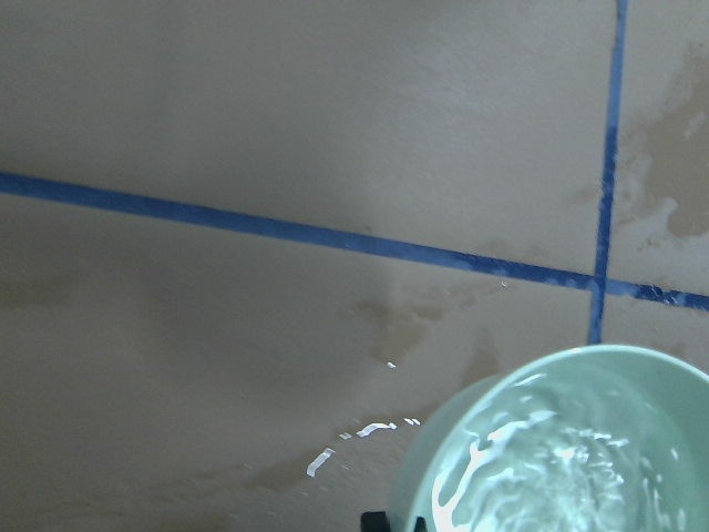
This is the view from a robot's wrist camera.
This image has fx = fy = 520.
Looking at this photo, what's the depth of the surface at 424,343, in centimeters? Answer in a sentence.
The surface at 424,343 appears at a camera distance of 28.9 cm.
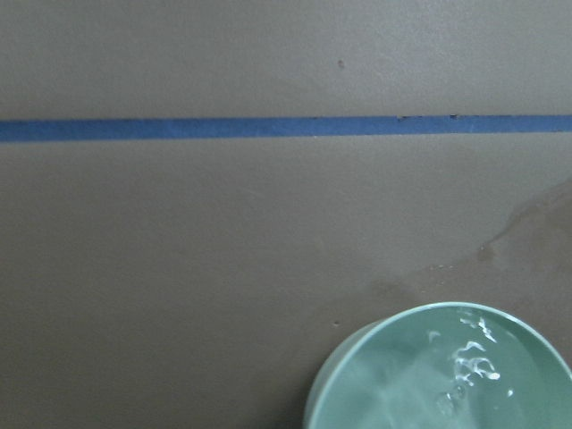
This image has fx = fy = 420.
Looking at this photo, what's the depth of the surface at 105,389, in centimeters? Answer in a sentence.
The surface at 105,389 appears at a camera distance of 17.2 cm.
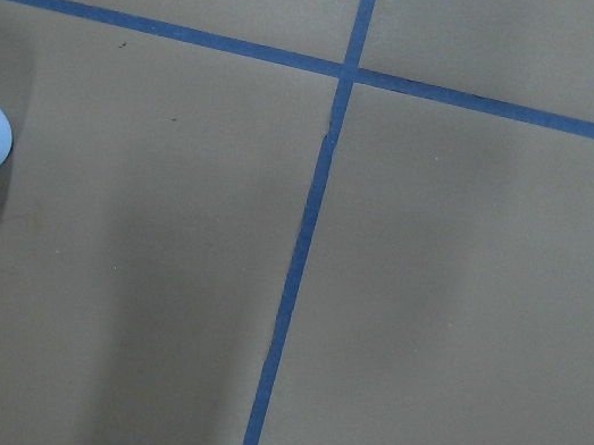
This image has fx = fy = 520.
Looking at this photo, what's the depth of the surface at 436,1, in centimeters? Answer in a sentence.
The surface at 436,1 appears at a camera distance of 36.7 cm.
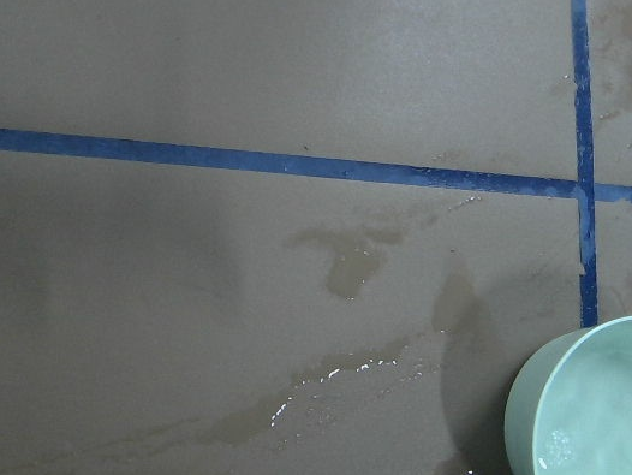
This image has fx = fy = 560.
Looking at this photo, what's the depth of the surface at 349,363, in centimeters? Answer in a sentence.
The surface at 349,363 appears at a camera distance of 27.3 cm.
